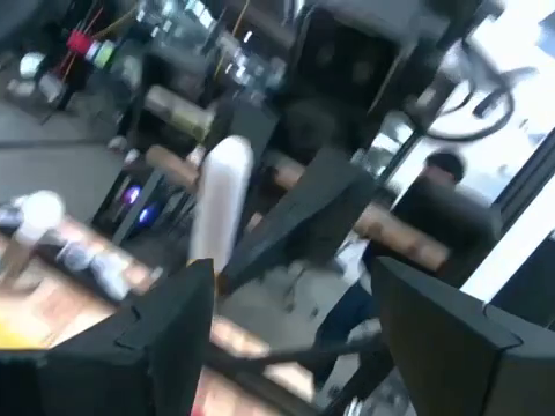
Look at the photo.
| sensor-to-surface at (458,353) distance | 7 centimetres. |
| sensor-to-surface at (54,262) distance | 65 centimetres. |
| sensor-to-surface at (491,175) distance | 396 centimetres. |
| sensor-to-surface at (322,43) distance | 17 centimetres. |
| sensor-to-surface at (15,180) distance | 262 centimetres. |
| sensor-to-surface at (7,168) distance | 269 centimetres. |
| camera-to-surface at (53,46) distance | 395 centimetres. |
